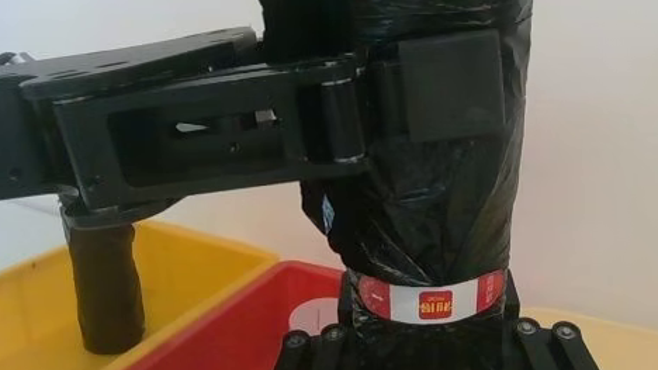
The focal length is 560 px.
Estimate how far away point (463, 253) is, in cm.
13.4
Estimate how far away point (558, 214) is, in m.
0.407
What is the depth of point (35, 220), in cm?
67.4
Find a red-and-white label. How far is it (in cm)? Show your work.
Location: (395, 303)
Edges: (363, 301), (500, 296)
Apparent span = sqrt((500 - 363)^2 + (301 - 296)^2) = 137 px
Actual span ≈ 3.5 cm
Distance = focal length * actual span / apparent span = 560 * 3.5 / 137 = 14.3 cm
